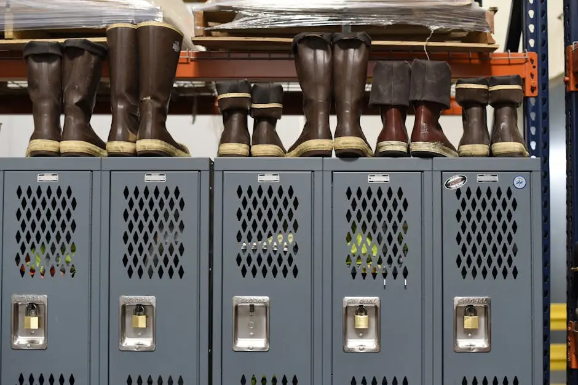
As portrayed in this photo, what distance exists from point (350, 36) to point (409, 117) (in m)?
2.00

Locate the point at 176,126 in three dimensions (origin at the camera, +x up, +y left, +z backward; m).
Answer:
(0.50, 0.86, -3.86)

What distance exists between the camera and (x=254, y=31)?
2188 mm

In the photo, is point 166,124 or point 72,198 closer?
point 72,198

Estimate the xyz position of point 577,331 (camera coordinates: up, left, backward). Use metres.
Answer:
(-0.58, -1.19, -2.10)

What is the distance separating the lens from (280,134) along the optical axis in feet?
12.5

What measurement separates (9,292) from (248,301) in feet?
2.74

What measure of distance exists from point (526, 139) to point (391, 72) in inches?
29.5

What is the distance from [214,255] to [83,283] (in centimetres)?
47

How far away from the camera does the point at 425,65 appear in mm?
1831

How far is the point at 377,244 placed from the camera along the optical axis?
175 cm

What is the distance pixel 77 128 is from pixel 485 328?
1608 millimetres

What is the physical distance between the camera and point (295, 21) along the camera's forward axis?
6.92ft

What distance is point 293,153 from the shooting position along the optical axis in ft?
6.16

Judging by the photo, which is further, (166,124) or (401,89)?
(166,124)

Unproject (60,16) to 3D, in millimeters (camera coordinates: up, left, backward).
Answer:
(745, 968, -2152)

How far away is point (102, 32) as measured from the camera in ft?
7.30

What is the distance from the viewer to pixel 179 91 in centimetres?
311

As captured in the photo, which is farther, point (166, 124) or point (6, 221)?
point (166, 124)

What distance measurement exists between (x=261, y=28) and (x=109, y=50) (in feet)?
2.03

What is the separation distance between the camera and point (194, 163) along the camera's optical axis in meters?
1.78
